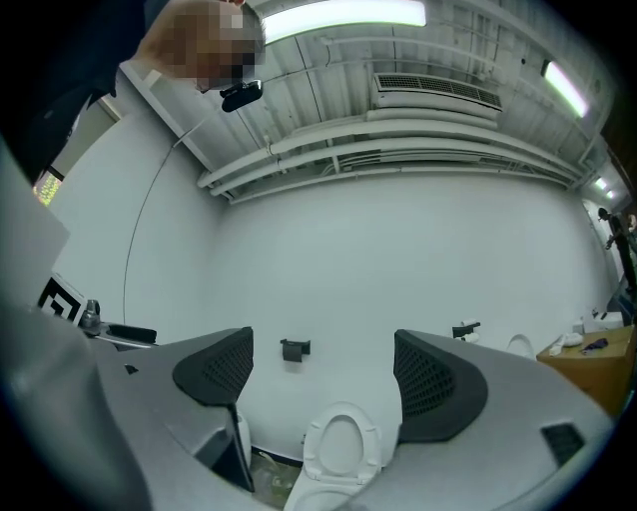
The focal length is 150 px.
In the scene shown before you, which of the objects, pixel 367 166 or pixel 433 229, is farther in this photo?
pixel 367 166

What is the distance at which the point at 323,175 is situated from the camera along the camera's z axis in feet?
4.648

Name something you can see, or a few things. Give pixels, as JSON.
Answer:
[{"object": "strip light", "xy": [344, 13]}, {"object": "vent", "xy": [433, 87]}]

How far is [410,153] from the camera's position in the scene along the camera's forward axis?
1163mm

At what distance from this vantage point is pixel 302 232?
1.314 m

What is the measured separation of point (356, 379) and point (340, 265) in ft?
2.564

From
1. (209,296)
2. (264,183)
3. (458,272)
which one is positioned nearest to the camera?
(458,272)

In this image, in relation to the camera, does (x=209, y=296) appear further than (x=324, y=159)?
No

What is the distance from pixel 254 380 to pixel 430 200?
2.091 m

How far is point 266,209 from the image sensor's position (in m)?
1.569

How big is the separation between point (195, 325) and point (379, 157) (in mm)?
2469

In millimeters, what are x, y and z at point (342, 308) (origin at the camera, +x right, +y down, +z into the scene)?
(165, 359, 976)

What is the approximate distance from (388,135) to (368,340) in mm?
1614

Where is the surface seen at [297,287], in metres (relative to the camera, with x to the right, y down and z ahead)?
(-0.163, 0.243, 1.120)

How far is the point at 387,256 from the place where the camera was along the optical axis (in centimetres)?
103.6

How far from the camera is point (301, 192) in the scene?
60.13 inches

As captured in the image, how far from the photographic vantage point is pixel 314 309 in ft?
3.352

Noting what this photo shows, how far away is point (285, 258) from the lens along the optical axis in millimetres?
1250
